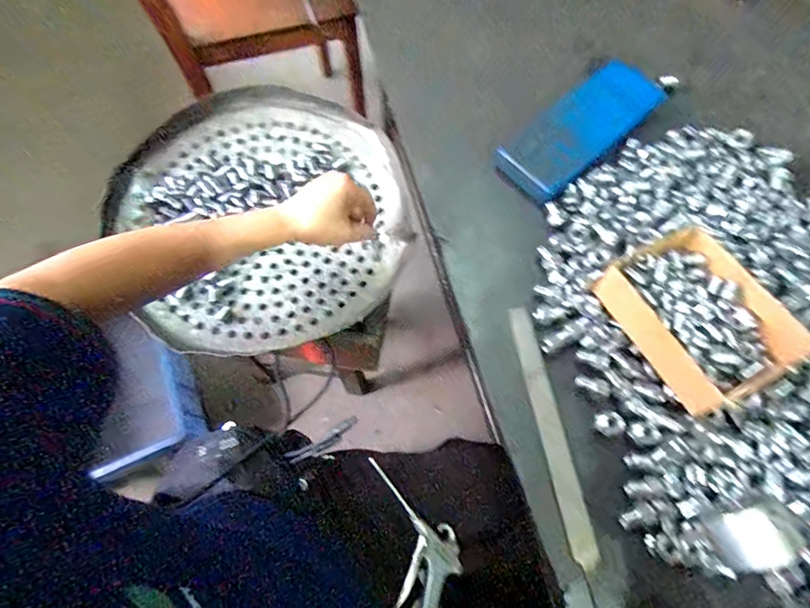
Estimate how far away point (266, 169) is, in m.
0.56
